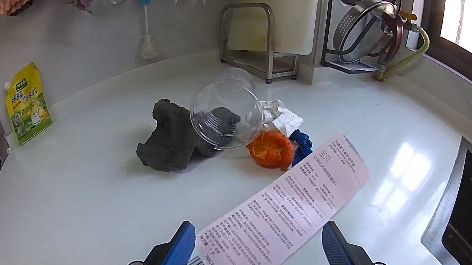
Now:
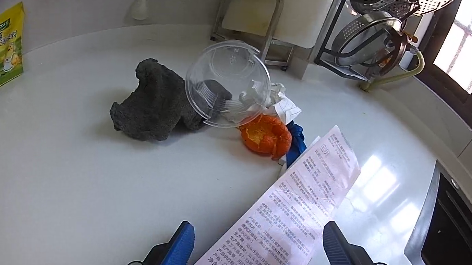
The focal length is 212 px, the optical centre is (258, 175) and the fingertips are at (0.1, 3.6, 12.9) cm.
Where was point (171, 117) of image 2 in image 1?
[187, 148]
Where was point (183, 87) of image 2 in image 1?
[191, 121]
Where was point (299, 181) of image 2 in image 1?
[294, 184]
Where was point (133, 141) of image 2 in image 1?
[159, 172]
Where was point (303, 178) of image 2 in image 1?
[299, 181]
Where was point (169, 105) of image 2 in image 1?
[184, 138]
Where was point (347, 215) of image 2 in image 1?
[354, 211]
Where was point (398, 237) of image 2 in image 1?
[414, 226]
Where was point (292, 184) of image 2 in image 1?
[287, 187]
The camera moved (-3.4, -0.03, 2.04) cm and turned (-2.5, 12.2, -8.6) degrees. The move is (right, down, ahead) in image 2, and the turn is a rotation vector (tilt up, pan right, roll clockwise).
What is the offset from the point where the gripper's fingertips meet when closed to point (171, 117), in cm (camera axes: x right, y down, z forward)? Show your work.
Match in image 1: (187, 148)
Lens distortion: too large to triangulate
Estimated depth ~ 15.5 cm
Right of the camera ~ -7.0 cm
Down from the camera ~ -4.7 cm
Offset = (right, down, depth) - fingertips = (-7.0, -4.7, 15.5) - (0.1, 3.6, 12.9) = (-7.1, -8.3, 2.6) cm
Between the fingers? no
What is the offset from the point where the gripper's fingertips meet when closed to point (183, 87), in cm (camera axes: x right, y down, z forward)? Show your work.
Match in image 1: (191, 121)
Lens distortion: too large to triangulate
Estimated depth ~ 17.2 cm
Right of the camera ~ -6.8 cm
Down from the camera ~ -8.1 cm
Offset = (right, down, depth) - fingertips = (-6.8, -8.1, 17.2) - (0.1, 3.6, 12.9) = (-6.9, -11.7, 4.3) cm
Between the fingers? no
